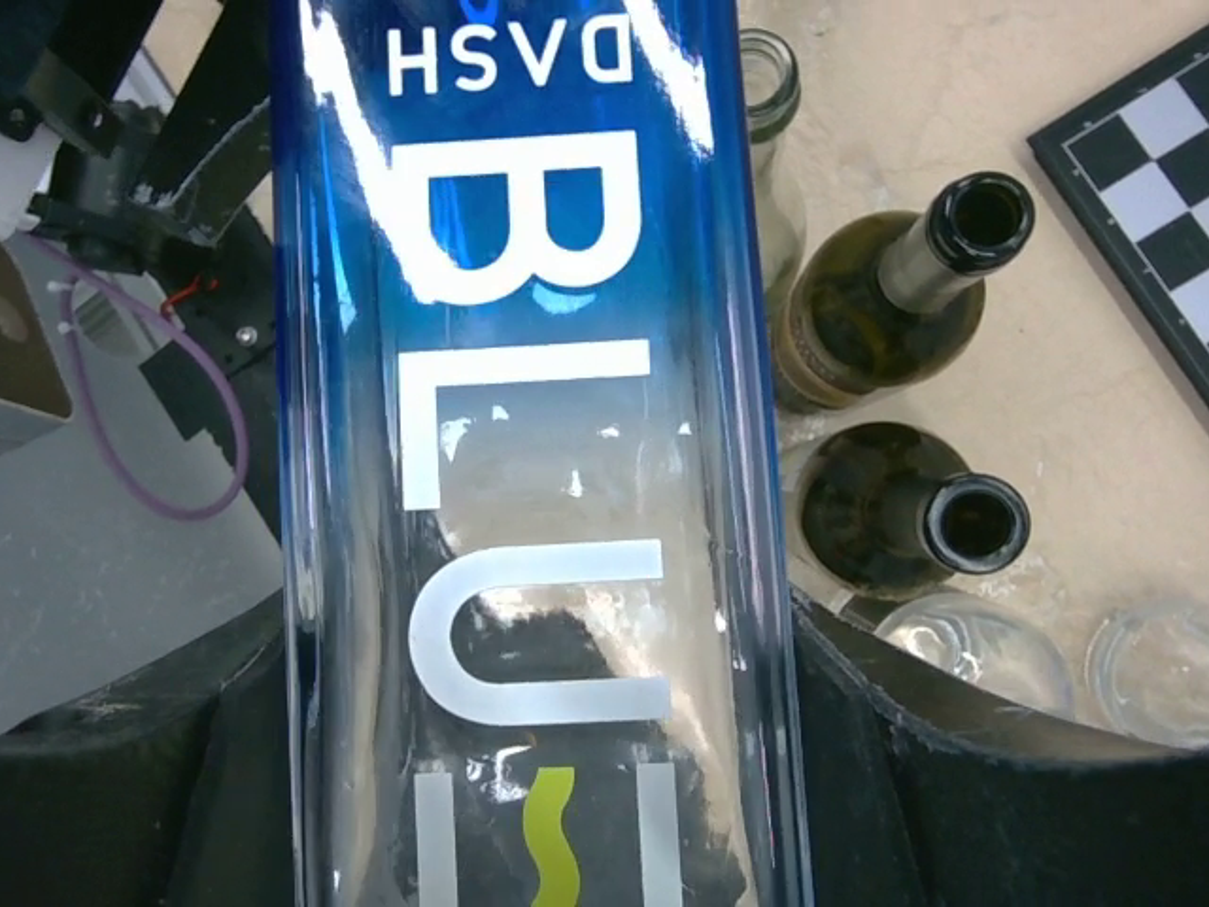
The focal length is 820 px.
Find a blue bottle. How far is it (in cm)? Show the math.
Pixel: (546, 732)
Edge pixels: (283, 464), (772, 443)
Apparent size = √((772 − 283)² + (464 − 443)²) = 489 px
True size ≈ 5.8 cm
Distance from the camera = focal length × true size / apparent size = 820 × 5.8 / 489 = 9.7 cm
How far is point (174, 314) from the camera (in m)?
0.577
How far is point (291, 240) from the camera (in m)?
0.100
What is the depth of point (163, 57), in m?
0.595
